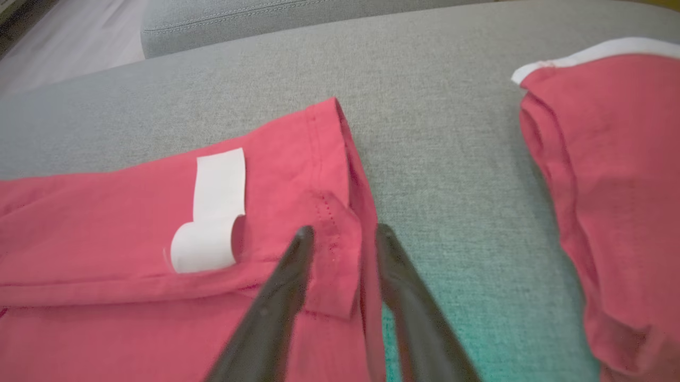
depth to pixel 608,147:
3.6 inches
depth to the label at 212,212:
4.8 inches
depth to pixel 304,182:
4.6 inches
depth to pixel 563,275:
4.1 inches
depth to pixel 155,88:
8.5 inches
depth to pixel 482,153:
5.3 inches
